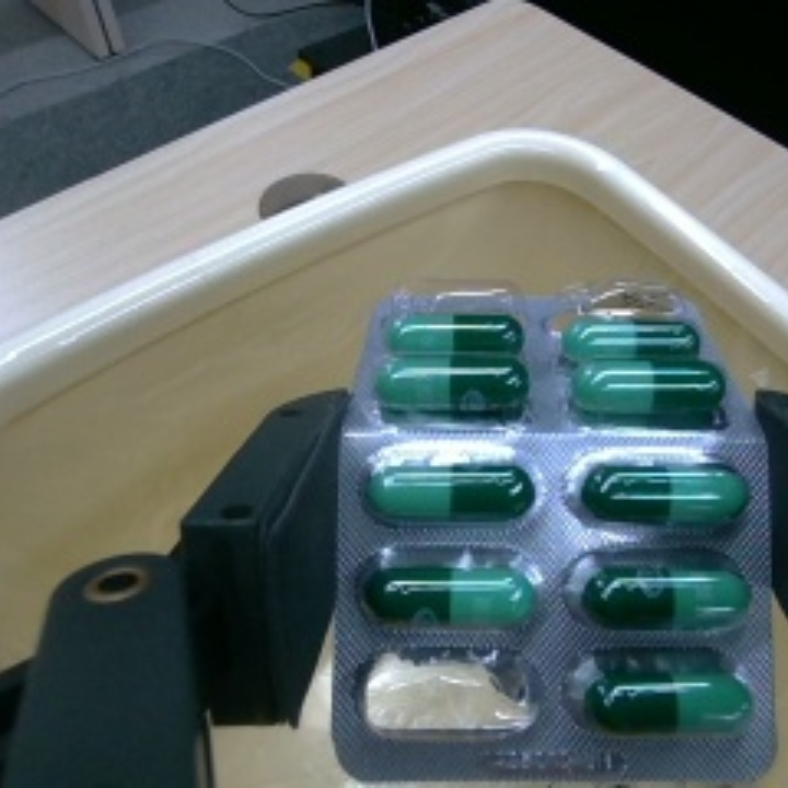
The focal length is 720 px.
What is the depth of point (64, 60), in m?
1.433
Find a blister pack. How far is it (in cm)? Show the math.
Position in the image: (556, 533)
Endpoints: (339, 531), (766, 531)
Size in pixels = 766 - 339 = 427 px
Actual size ≈ 5.3 cm
Depth = focal length * actual size / size in pixels = 720 * 5.3 / 427 = 8.9 cm
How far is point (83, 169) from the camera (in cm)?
127.0
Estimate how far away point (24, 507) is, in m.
0.133
